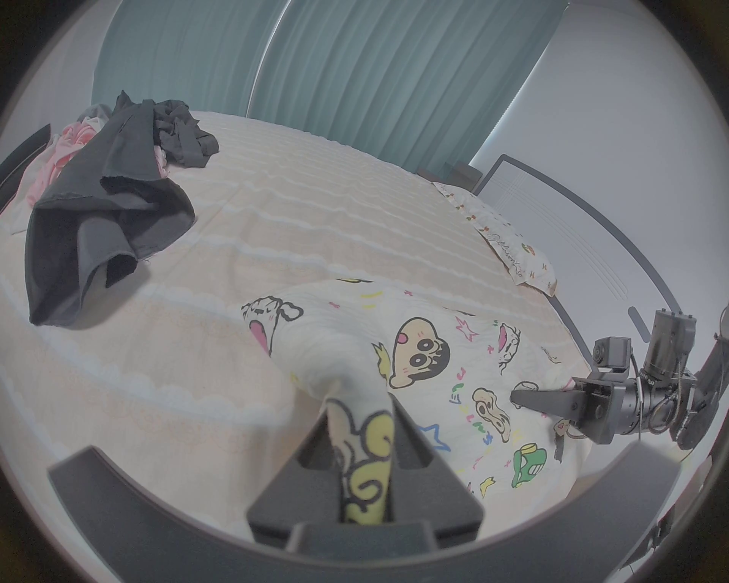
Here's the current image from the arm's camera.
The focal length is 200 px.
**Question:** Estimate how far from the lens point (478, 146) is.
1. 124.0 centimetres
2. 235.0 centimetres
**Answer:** 1.

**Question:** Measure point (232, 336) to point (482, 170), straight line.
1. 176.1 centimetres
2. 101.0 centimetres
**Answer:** 1.

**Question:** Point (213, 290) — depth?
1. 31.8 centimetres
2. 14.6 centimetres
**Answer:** 2.

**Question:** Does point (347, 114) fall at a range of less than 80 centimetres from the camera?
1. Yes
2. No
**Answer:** 2.

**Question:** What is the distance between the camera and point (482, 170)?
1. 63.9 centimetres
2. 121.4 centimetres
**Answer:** 2.

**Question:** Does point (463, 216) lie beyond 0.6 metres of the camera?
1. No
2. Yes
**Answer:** 2.

